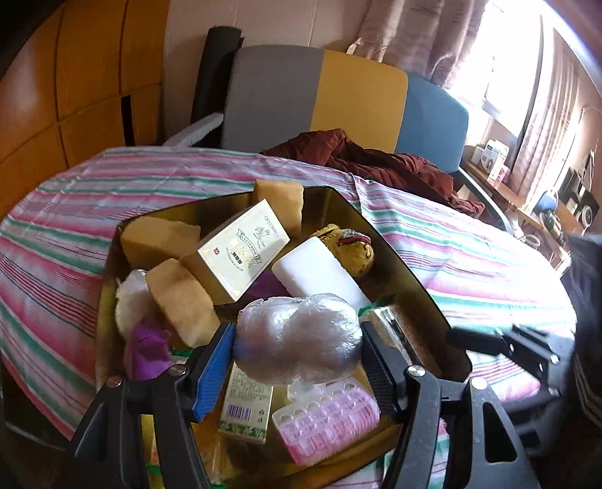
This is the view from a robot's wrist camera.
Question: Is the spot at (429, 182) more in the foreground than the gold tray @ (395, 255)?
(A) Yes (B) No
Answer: B

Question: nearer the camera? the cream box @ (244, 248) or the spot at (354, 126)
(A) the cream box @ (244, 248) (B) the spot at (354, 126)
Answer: A

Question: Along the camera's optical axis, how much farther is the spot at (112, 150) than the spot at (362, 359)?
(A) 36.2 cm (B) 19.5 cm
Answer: A

